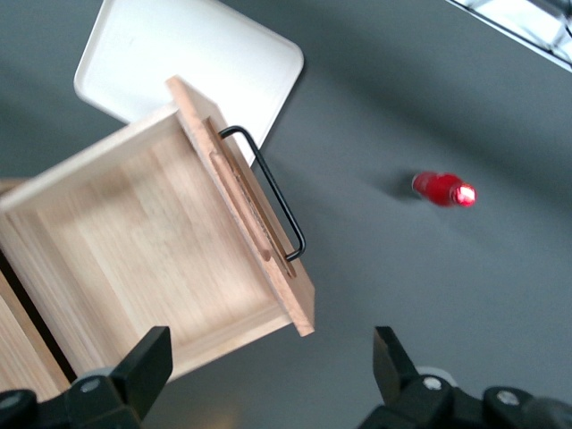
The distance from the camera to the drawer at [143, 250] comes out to 18.8 in.
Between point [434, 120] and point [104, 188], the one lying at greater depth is point [434, 120].
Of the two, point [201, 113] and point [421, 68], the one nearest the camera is point [201, 113].
